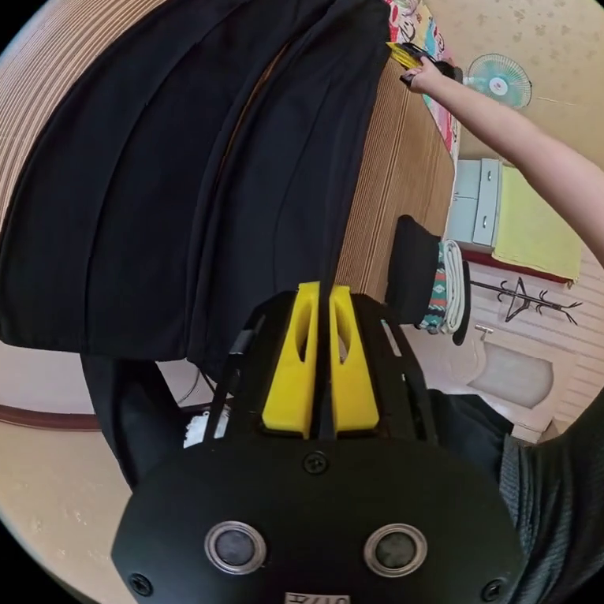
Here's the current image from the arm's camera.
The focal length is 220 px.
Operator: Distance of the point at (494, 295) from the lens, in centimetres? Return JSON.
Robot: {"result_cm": 181}
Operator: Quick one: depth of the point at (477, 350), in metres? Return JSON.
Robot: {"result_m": 2.00}
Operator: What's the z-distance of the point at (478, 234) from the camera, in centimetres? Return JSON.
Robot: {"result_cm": 158}
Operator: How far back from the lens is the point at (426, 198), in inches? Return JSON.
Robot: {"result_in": 30}
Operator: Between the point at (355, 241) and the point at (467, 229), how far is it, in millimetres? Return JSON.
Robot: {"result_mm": 1897}
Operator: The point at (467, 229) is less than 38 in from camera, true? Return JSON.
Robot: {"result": false}
